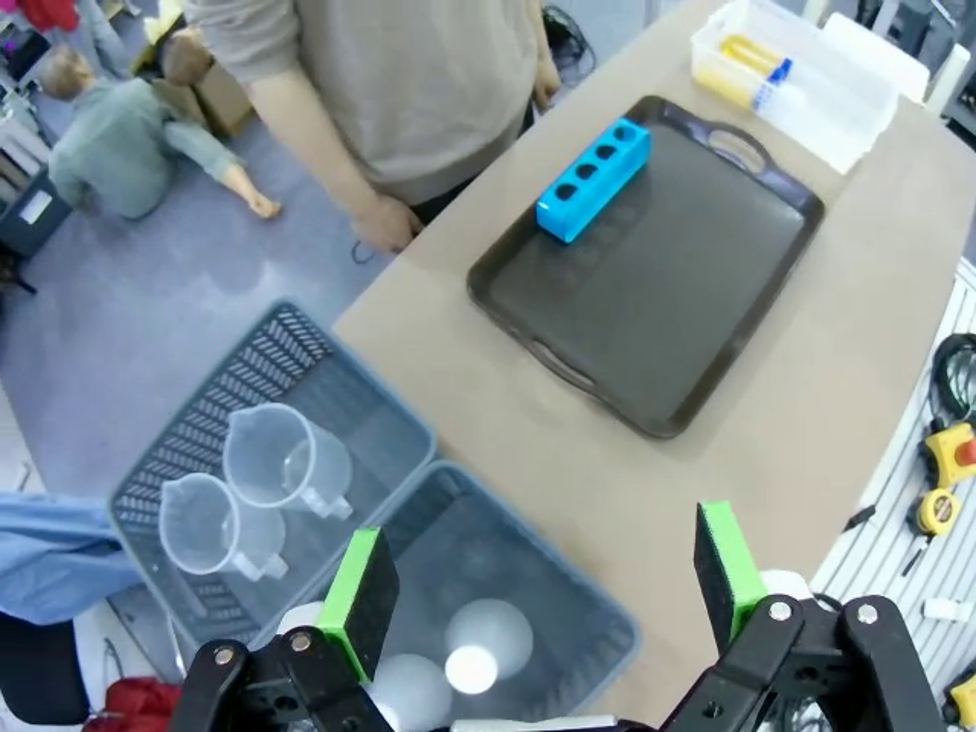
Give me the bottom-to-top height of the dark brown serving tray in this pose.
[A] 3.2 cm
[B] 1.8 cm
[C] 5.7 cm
B
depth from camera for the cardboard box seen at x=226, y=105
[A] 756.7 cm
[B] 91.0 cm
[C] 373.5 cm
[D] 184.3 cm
D
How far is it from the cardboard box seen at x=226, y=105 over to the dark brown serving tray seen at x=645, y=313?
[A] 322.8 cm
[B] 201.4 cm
B
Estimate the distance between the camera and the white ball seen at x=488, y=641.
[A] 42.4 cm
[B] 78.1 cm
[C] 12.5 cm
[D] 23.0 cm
A
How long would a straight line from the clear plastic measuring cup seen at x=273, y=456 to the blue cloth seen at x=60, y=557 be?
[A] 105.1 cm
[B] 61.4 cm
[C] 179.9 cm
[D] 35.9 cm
A
